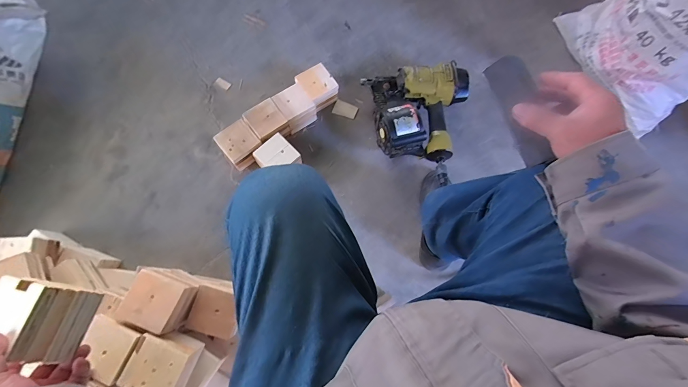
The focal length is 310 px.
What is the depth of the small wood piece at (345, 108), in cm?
96.0
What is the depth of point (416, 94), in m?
0.826
